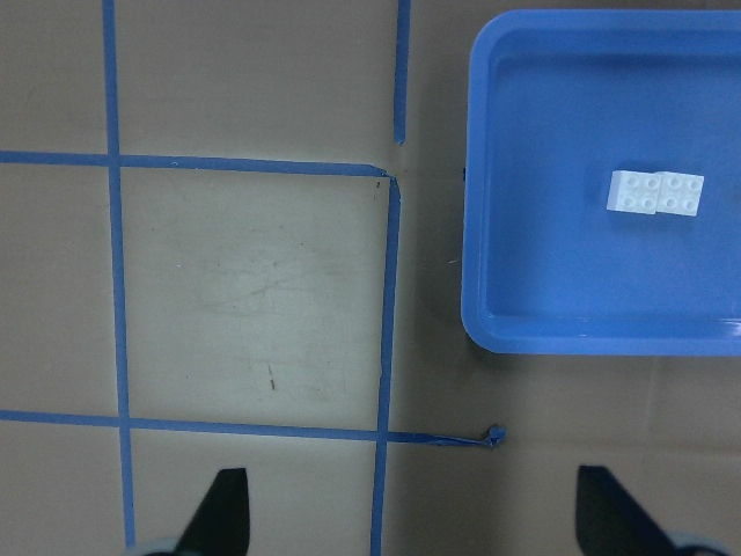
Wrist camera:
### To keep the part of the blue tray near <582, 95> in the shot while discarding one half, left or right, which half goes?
Left.

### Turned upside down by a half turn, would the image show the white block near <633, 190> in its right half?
No.

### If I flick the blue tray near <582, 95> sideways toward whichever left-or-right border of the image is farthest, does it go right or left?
Left.

